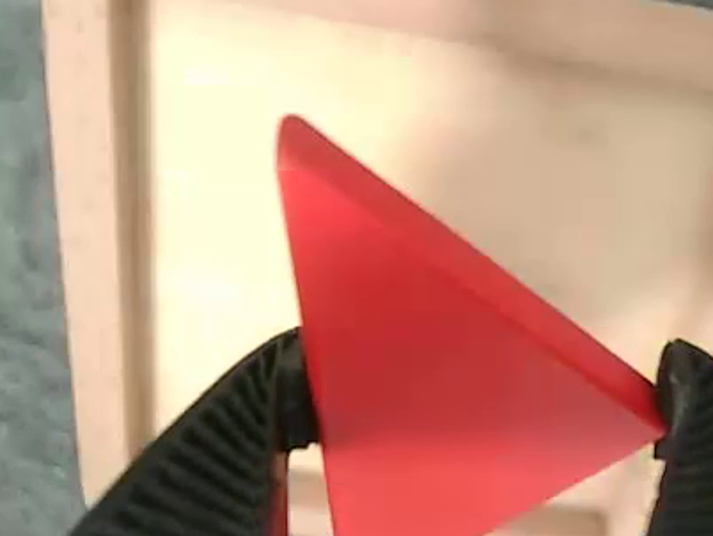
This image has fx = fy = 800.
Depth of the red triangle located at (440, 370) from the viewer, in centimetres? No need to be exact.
Its depth is about 10 cm.
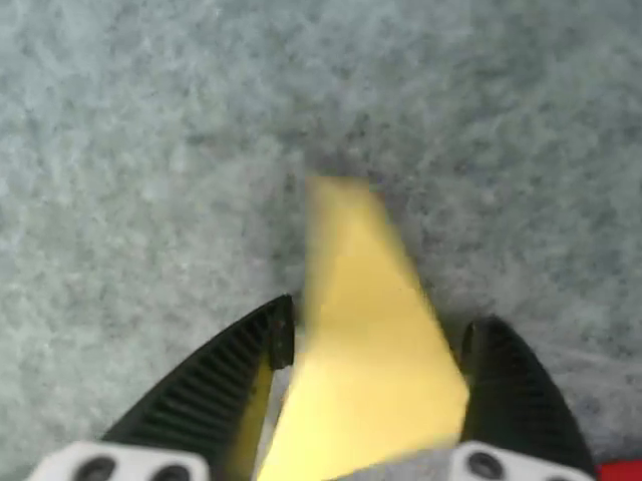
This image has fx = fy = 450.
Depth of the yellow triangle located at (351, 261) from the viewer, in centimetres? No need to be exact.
Its depth is about 11 cm.
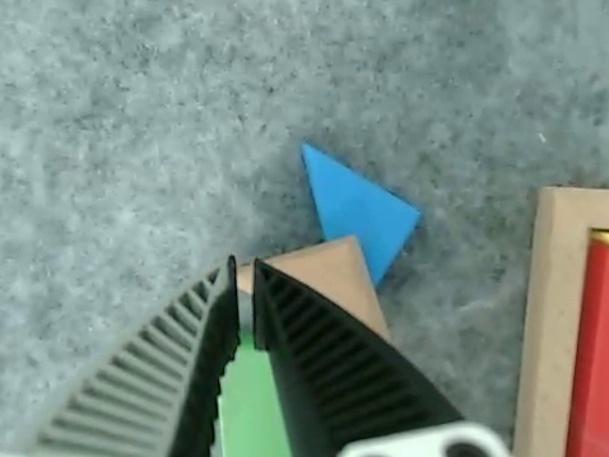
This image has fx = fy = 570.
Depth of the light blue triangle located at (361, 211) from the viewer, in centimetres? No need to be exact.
Its depth is about 14 cm.
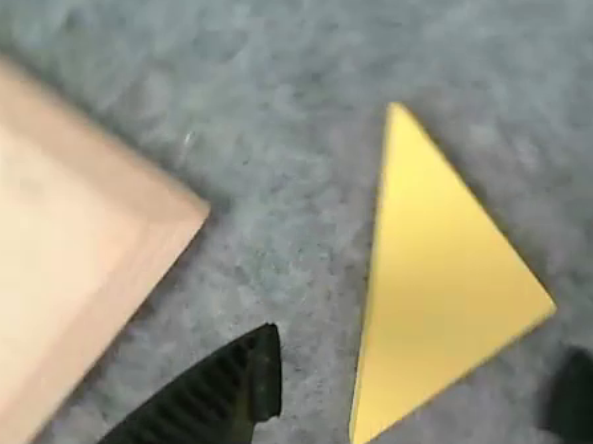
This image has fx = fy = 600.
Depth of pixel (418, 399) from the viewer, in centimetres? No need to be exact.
Its depth is about 17 cm.
